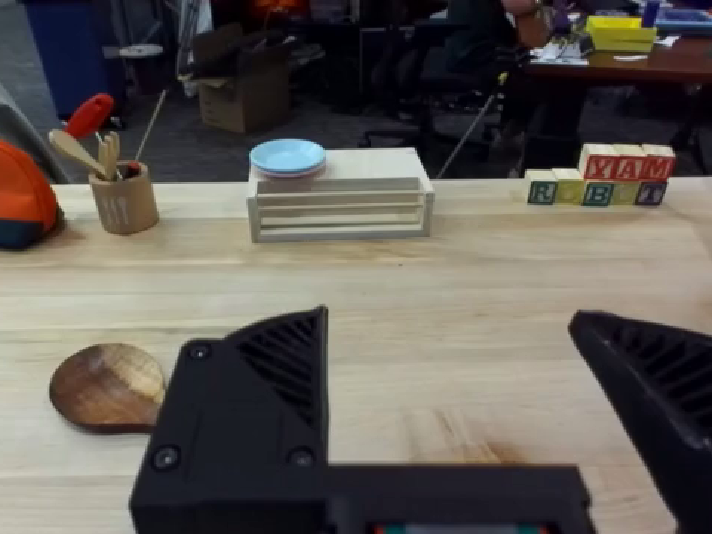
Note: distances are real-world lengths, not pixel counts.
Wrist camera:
Query: How far does the spot at column 399, row 138 sit from the spot at column 438, row 64? No need to be exact.
Result: 0.4 metres.
Query: What's the depth to the spot at column 438, row 64? No need to be exact.
Result: 2.8 metres.
Query: what is distance of the spot at column 399, row 138 to the camera
No need to be exact.
Result: 3.0 metres.
Query: Compute the depth of the spot at column 361, row 254 in camera coordinates. No need to be exact.
Result: 0.5 metres.
